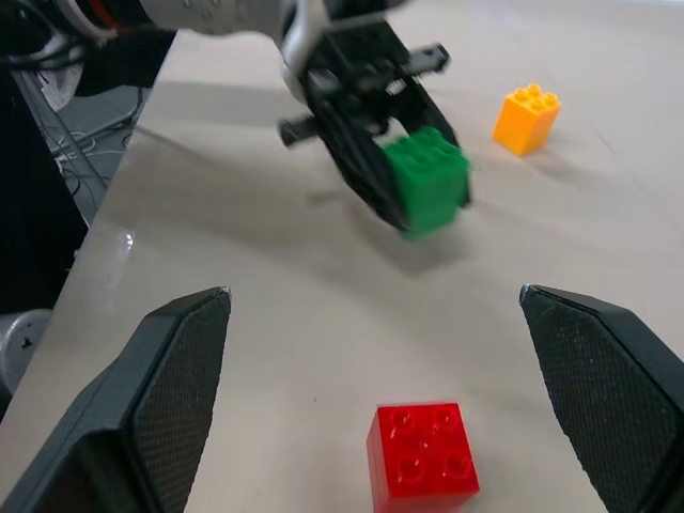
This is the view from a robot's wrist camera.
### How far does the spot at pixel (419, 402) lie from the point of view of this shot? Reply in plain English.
The spot at pixel (419, 402) sits 18.5 centimetres from the camera.

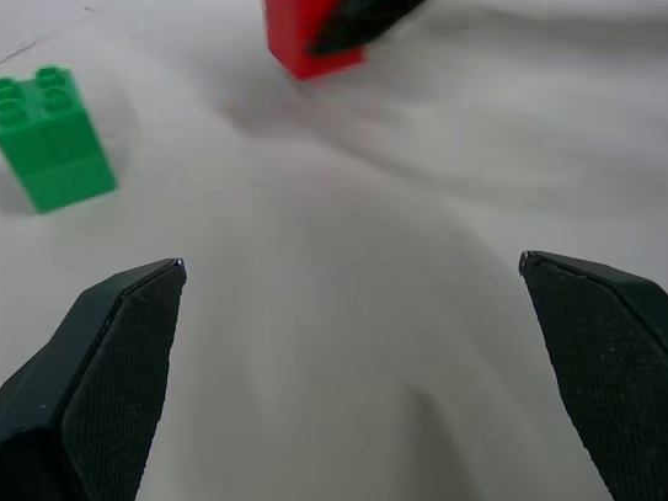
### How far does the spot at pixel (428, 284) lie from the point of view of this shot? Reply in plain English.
The spot at pixel (428, 284) sits 15.6 centimetres from the camera.

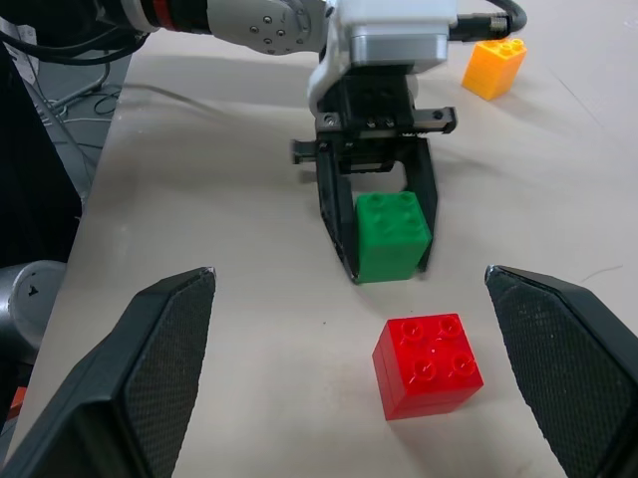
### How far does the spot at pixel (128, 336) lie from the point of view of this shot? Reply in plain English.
The spot at pixel (128, 336) sits 6.5 centimetres from the camera.

